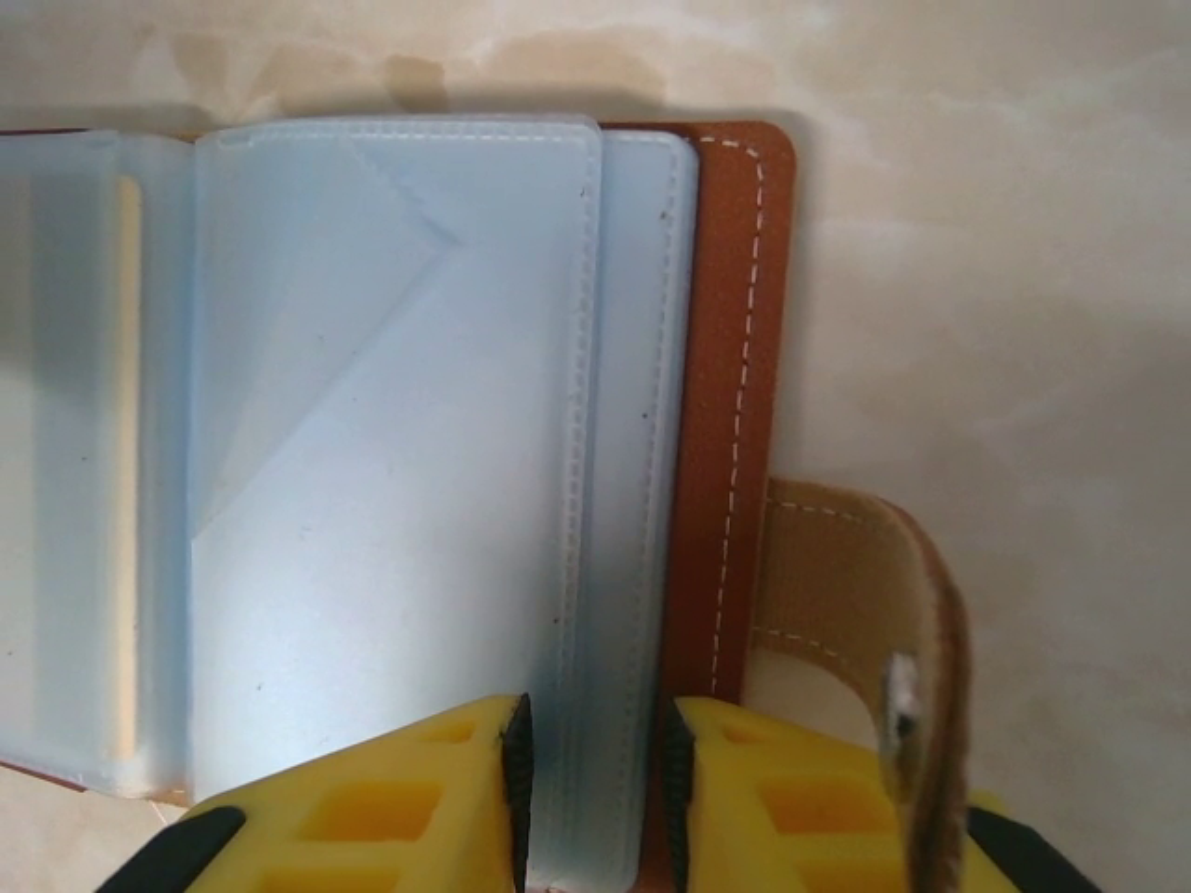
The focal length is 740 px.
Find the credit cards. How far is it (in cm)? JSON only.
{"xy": [123, 467], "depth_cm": 10.3}
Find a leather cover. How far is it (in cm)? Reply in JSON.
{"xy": [730, 373], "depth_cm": 8.4}
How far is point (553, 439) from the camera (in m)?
0.086
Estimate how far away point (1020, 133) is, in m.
0.079
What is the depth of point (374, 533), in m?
0.093
